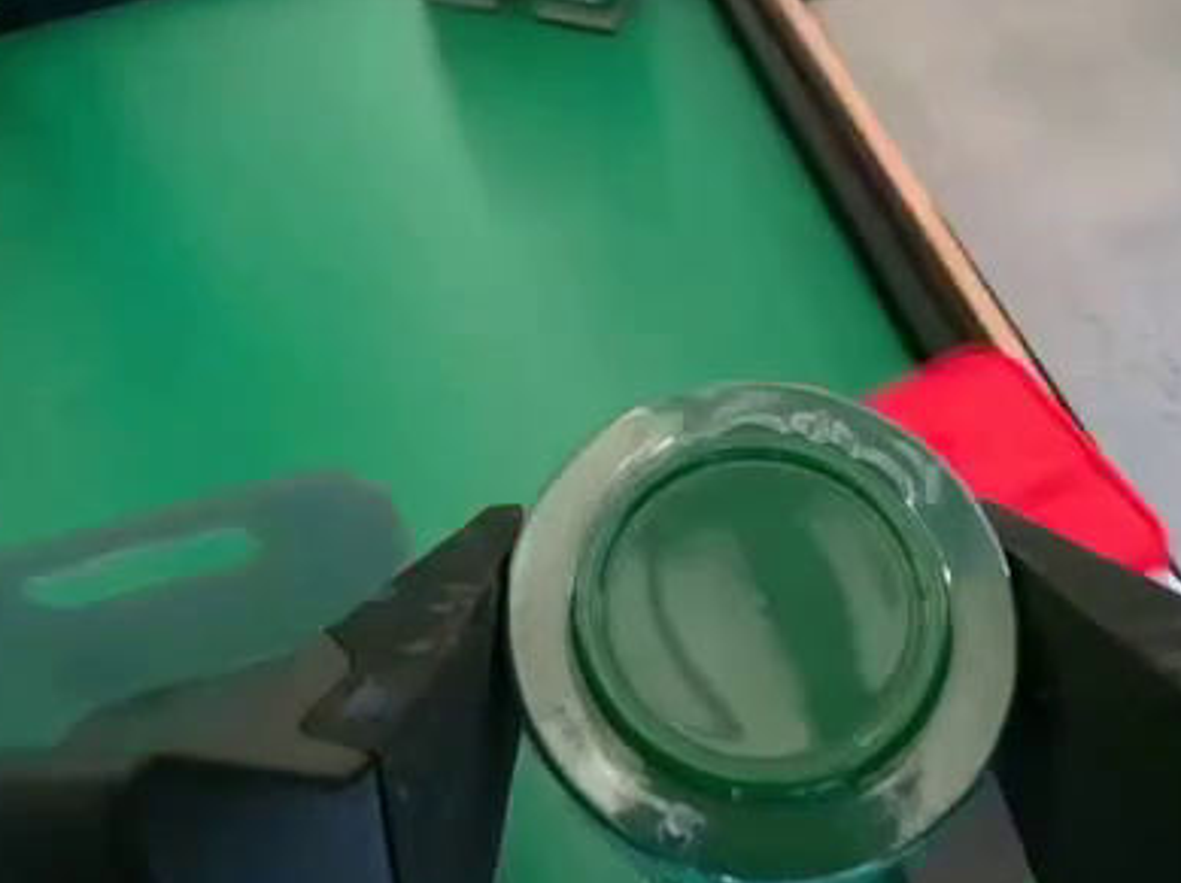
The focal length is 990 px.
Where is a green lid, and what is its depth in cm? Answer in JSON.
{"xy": [760, 596], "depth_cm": 8.6}
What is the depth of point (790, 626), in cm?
8.5
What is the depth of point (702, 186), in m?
0.388
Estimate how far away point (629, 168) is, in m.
0.397
